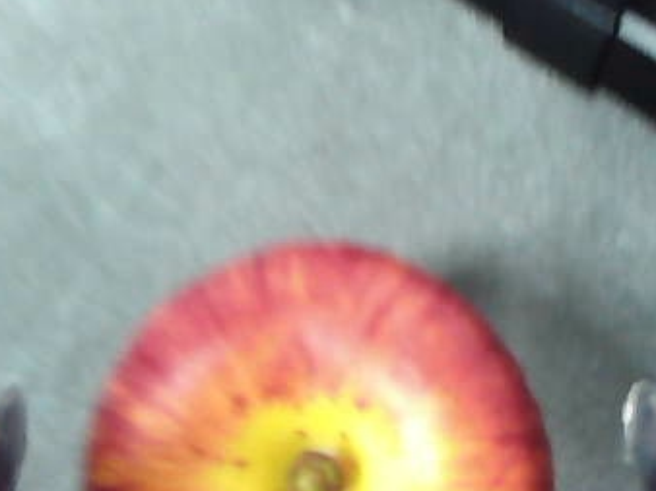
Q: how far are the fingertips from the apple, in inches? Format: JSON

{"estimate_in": 0.8}

